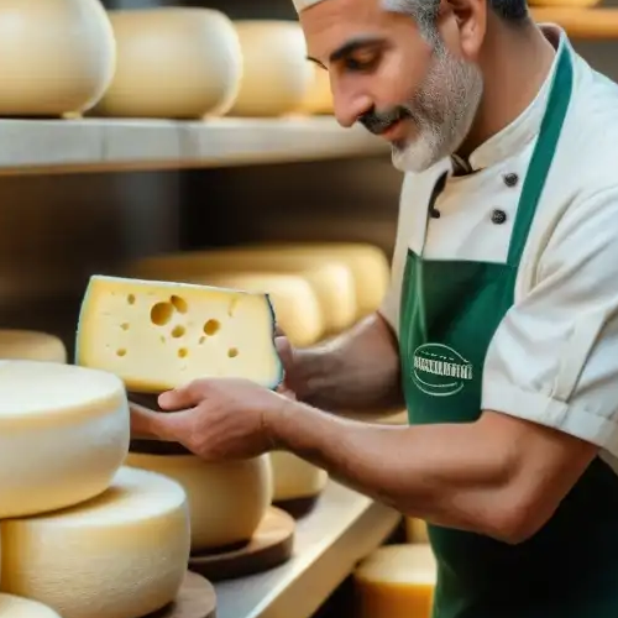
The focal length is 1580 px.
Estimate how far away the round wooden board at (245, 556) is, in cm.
217.0
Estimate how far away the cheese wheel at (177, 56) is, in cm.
222.7
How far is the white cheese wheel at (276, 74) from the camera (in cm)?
269.1
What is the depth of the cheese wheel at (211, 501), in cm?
213.1
